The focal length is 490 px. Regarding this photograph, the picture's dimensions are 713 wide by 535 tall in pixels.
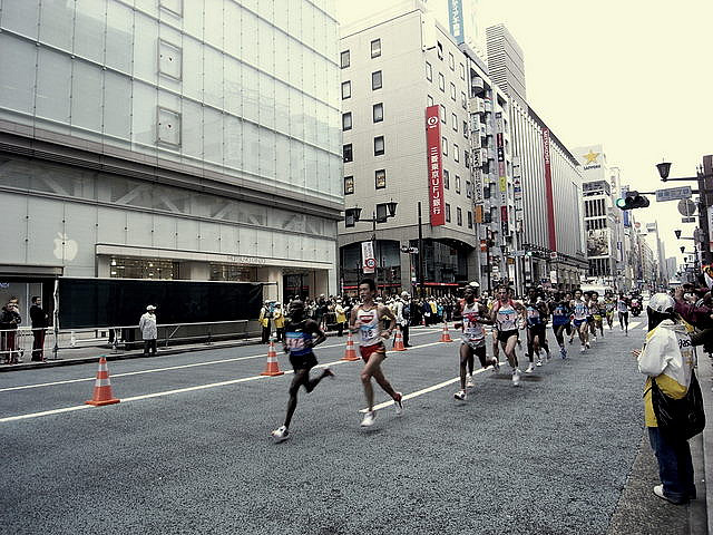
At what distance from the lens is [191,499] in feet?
14.1

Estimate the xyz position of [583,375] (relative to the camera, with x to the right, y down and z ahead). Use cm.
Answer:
(495, 235, 1081)

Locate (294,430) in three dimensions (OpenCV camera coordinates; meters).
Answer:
(-0.82, 2.16, 6.55)

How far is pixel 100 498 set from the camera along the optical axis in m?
4.38

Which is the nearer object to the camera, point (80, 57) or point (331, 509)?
point (331, 509)

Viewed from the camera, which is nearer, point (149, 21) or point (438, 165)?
point (149, 21)

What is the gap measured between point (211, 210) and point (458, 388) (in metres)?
21.1

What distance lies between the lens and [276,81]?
3212 centimetres

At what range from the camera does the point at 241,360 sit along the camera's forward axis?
49.6 feet

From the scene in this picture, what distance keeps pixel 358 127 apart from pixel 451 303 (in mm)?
24777

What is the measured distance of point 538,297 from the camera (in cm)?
1358

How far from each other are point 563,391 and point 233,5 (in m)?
29.6

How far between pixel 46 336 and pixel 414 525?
1707 centimetres

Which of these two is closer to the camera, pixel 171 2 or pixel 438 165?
pixel 171 2

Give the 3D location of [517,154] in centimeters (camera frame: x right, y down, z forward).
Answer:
(2487, -1747, 7644)

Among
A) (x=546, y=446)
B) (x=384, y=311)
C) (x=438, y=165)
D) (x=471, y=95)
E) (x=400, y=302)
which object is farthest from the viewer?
(x=471, y=95)

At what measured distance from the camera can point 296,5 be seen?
113ft

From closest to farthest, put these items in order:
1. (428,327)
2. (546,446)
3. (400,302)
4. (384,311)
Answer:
(546,446), (384,311), (400,302), (428,327)

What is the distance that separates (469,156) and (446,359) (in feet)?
149

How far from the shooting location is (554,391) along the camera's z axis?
895cm

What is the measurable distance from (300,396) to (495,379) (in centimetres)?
422

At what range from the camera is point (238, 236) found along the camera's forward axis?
2858cm

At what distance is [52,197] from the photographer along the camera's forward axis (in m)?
20.2
